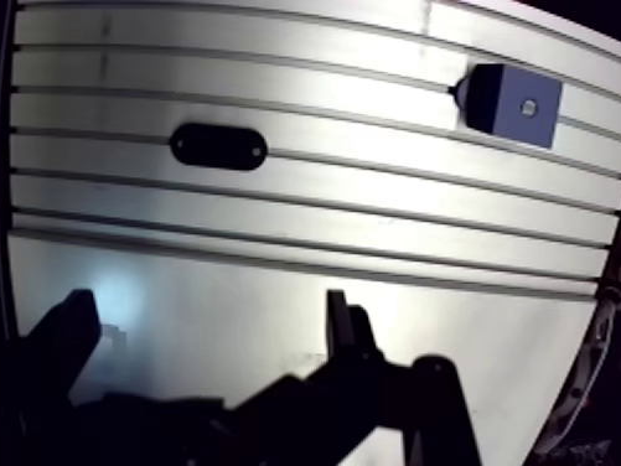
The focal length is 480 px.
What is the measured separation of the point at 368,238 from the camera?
54.7 centimetres

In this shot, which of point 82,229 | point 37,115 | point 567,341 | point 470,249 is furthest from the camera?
point 567,341

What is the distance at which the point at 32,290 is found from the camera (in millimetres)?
529

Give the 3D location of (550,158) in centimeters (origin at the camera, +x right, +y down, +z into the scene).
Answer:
(29.8, -9.4, 53.1)

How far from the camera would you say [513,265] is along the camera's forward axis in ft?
1.866

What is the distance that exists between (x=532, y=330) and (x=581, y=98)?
0.314 meters

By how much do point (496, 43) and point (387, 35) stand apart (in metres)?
0.128

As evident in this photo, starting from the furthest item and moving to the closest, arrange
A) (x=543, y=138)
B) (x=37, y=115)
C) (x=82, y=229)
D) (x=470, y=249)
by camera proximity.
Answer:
(x=470, y=249), (x=82, y=229), (x=37, y=115), (x=543, y=138)

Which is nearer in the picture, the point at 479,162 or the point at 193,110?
the point at 193,110

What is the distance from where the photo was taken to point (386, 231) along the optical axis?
1.788ft

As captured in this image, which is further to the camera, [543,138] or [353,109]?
[353,109]

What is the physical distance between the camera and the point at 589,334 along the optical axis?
1.994 ft

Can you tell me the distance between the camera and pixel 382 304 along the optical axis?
0.561 m

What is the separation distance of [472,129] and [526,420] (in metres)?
0.460

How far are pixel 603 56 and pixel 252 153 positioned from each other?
0.457 m

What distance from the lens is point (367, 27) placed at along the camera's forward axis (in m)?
0.476

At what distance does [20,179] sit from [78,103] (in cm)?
12.4

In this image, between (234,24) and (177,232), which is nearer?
(234,24)

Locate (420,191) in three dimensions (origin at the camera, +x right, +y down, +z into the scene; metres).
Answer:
(0.126, -0.048, 0.532)

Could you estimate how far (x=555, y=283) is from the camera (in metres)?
0.583

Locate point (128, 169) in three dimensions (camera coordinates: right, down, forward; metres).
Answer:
(-0.204, -0.073, 0.505)

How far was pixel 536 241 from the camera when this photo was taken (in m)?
0.560

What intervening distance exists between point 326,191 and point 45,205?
338 millimetres
